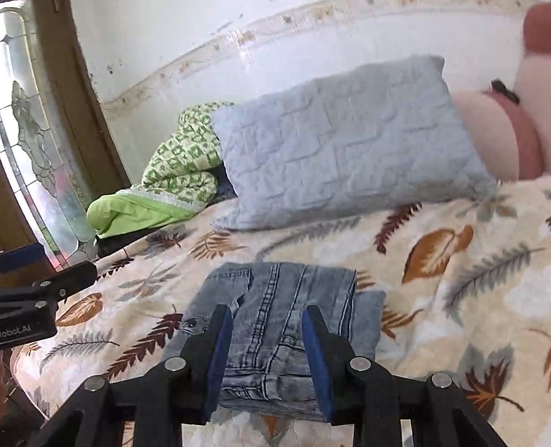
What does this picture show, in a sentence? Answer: It shows folded dark denim on a leaf-patterned bed, with a pillow and a green cloth behind it and black gripper fingers in the foreground.
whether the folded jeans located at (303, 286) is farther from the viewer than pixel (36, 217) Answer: No
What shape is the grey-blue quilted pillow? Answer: It is roughly rectangular.
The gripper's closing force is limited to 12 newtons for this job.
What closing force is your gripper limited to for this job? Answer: My gripper is limited to 12 newtons.
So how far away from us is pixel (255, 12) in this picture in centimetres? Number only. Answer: 79.8
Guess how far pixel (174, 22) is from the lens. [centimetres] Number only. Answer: 89.2
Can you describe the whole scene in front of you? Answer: I'm looking at a bed covered in a cream fabric printed with brown and grey leaves, with a folded piece of dark denim lying on it. Behind the denim are a grey-blue quilted pillow and a crumpled green patterned cloth, and there is a window with coloured patterned glass on the left. My dark gripper fingers show at the bottom of the view.
